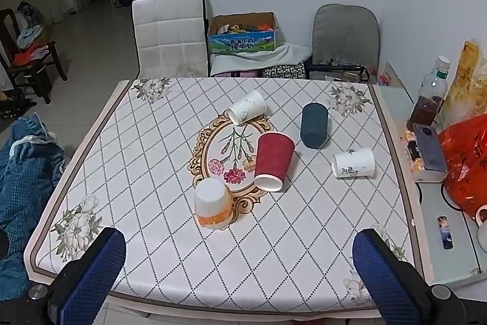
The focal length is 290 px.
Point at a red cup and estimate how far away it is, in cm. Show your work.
Position in the image: (274, 161)
Edges: (269, 192), (278, 132)
Size in pixels = √((278 - 269)² + (192 - 132)²) = 61 px
True size ≈ 13.5 cm
Depth = focal length · true size / size in pixels = 290 · 13.5 / 61 = 64.2 cm
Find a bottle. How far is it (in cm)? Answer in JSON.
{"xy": [428, 99], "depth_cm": 61.3}
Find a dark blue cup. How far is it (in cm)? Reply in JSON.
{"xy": [314, 125], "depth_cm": 68.3}
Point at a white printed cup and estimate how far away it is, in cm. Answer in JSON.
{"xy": [354, 162], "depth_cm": 58.9}
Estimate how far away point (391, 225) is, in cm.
52.8
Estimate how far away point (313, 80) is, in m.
0.897
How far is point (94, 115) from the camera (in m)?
2.037
